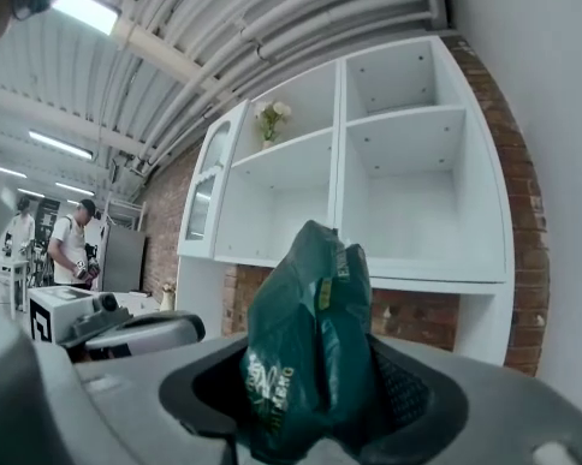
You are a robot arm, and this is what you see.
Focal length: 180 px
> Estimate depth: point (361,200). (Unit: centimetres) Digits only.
45.7
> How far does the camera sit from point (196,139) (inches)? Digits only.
79.8
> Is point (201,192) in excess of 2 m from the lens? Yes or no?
No
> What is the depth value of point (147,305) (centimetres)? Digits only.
167.1
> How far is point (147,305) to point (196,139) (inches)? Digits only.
78.8
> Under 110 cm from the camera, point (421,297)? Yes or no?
Yes
